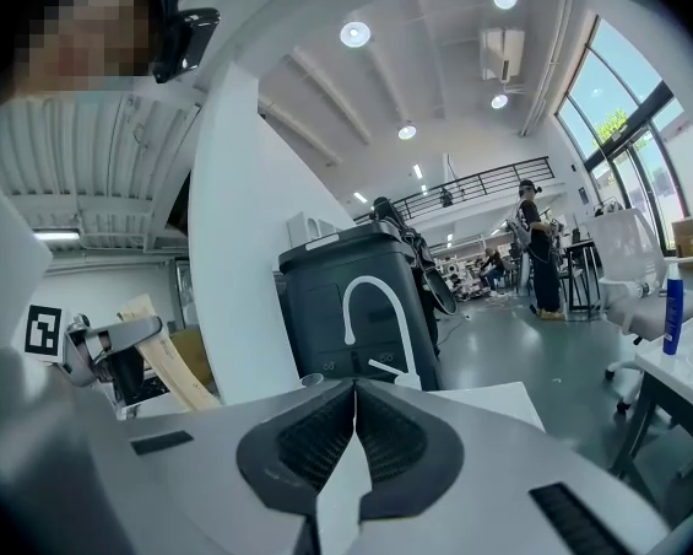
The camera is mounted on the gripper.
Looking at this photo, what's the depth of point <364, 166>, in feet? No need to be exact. 18 feet
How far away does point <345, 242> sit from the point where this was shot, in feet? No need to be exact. 2 feet
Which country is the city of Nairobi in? Nairobi is in Kenya.
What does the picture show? A fisheye view from a gripper shows a white arched faucet in front of a large dark bin, in a bright, high-ceilinged workspace with people in the background.
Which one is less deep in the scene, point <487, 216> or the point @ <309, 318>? the point @ <309, 318>
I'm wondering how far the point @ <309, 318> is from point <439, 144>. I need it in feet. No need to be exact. 20 feet
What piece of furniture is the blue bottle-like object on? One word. Table
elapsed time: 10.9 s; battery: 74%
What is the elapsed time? 10.9 s
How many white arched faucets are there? There is one white arched faucet.
